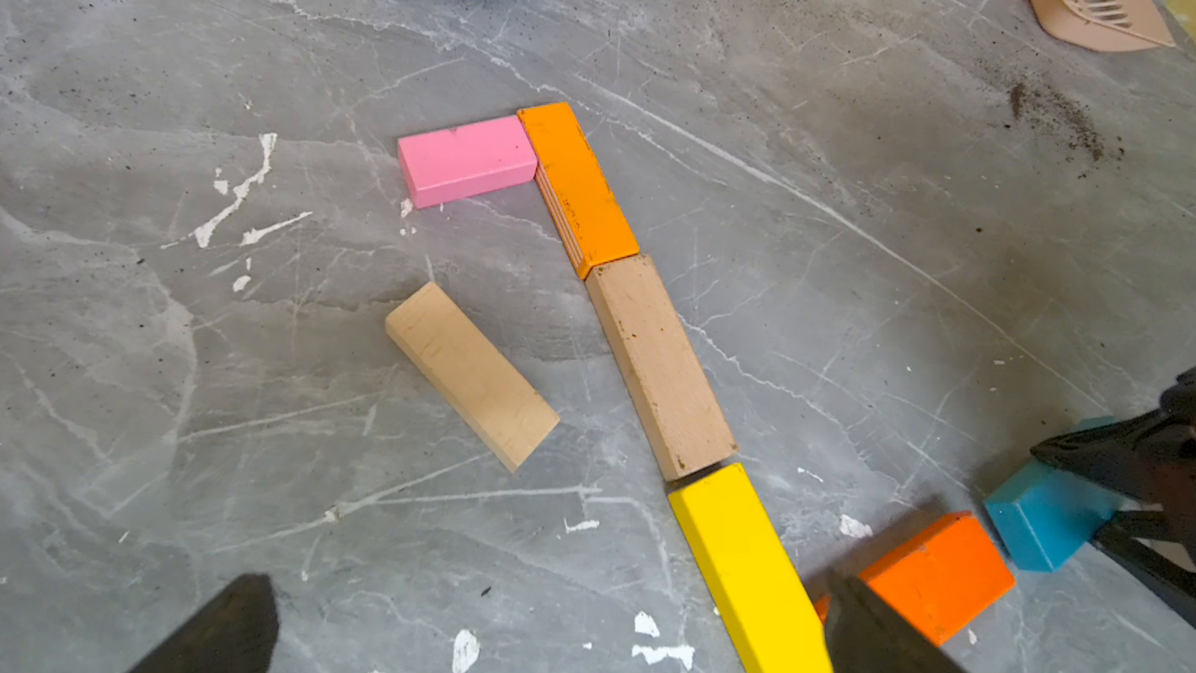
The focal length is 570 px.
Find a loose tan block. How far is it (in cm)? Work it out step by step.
Pixel: (470, 389)
Edges: (405, 300), (537, 446)
Apparent size = √((537 - 405)² + (446 - 300)²) = 197 px
True size ≈ 7.4 cm
Depth = focal length · true size / apparent size = 570 · 7.4 / 197 = 21.4 cm
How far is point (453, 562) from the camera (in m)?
0.202
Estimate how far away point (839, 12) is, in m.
0.398
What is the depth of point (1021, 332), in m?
0.303
